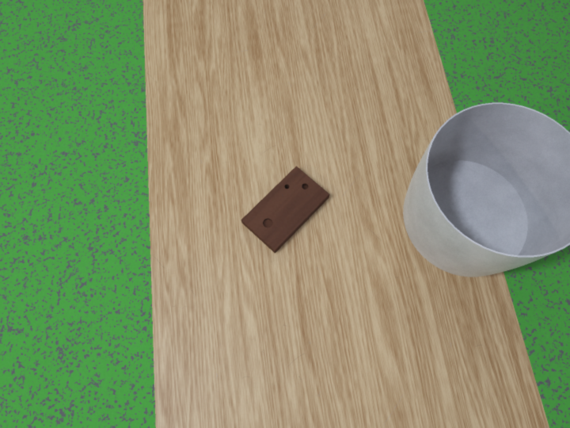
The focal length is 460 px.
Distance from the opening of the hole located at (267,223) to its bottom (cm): 0.3 cm
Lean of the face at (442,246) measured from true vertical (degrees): 3°
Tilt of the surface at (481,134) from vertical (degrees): 3°
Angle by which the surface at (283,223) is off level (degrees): 0°
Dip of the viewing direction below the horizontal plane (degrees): 70°
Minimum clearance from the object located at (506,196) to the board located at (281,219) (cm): 6.5 cm
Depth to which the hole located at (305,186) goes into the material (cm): 0.5 cm
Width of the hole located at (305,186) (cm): 0.6 cm
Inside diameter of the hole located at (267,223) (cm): 0.8 cm
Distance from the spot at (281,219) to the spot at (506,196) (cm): 20.2 cm
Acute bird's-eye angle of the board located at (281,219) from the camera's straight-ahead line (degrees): 43°
